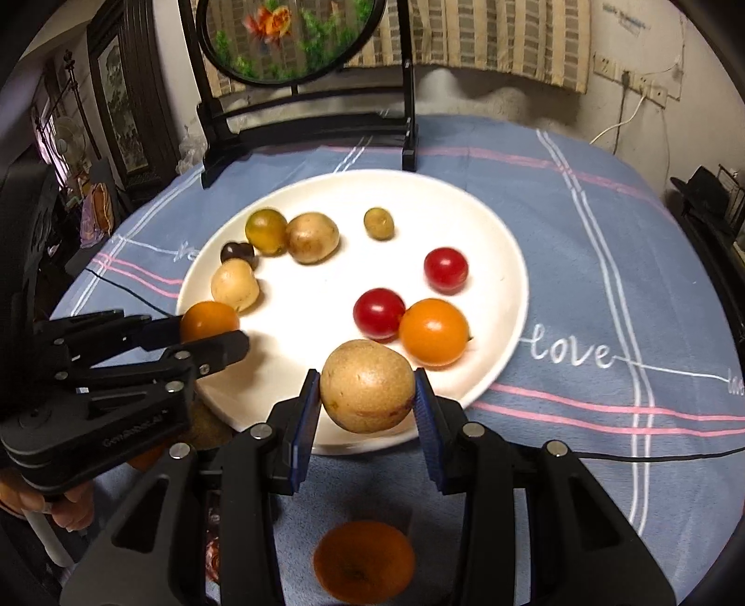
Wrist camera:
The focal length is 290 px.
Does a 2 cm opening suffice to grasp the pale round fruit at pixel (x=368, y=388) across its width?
no

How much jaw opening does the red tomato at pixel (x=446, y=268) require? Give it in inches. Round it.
roughly 1 in

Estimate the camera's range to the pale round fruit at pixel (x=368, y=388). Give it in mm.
roughly 101 mm

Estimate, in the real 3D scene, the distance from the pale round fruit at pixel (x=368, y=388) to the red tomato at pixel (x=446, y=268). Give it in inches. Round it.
roughly 4 in

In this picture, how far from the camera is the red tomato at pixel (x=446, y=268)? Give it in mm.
roughly 182 mm

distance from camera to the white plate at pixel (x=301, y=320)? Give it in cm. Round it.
roughly 20 cm

